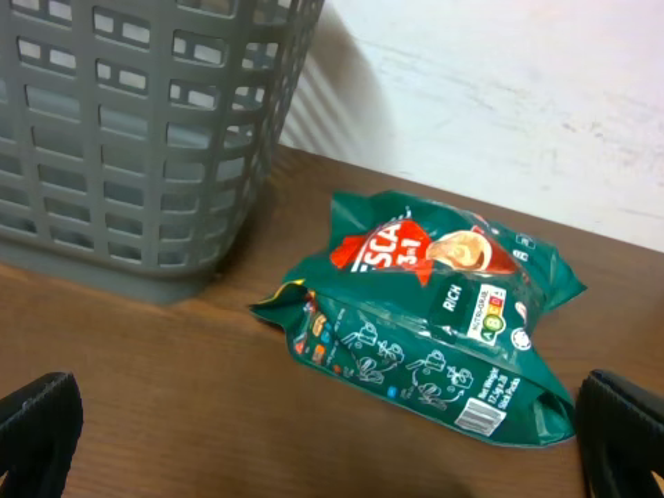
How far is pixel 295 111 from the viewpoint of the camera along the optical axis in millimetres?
589

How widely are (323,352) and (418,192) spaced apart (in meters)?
0.359

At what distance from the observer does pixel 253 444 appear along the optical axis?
26.0cm

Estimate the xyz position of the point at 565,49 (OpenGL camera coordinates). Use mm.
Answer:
(274, 235, -522)

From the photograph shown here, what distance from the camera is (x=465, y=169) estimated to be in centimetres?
61.6

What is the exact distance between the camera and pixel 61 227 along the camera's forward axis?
0.271m

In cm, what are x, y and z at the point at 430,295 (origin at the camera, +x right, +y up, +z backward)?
(6.3, -3.0, -28.7)

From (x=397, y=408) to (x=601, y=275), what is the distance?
38.4 cm

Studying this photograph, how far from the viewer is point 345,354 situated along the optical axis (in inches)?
11.66

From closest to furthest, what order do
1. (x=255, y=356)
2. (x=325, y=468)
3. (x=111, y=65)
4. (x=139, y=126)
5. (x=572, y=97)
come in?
(x=111, y=65) → (x=139, y=126) → (x=325, y=468) → (x=255, y=356) → (x=572, y=97)

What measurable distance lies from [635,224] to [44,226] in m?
0.719

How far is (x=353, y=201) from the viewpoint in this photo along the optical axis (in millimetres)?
444

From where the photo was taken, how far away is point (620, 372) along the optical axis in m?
0.404

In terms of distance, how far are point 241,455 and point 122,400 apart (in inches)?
3.01

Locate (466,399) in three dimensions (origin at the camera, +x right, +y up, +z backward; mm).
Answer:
(83, -93, -276)

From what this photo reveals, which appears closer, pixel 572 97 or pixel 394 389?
pixel 394 389

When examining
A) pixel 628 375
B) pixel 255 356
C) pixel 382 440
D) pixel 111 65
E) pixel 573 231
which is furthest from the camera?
pixel 573 231

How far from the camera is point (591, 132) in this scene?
57.4cm

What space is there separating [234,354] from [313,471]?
94mm

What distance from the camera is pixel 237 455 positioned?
0.826 ft

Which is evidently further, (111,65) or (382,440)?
(382,440)

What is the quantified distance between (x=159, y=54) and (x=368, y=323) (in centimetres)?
18.5

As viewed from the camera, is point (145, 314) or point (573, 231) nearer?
point (145, 314)
